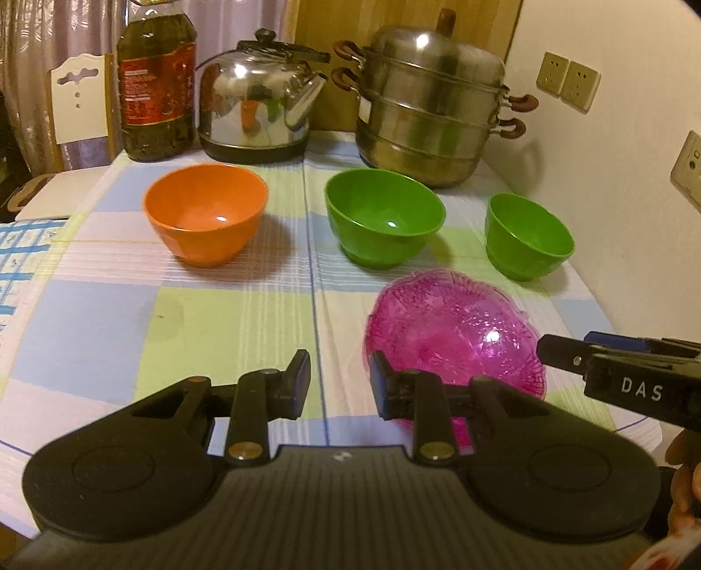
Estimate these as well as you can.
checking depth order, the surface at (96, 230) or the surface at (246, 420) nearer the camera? The surface at (246, 420)
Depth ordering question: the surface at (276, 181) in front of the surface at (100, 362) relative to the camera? No
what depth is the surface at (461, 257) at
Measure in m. 0.451 m
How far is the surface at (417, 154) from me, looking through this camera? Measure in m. 0.521 m
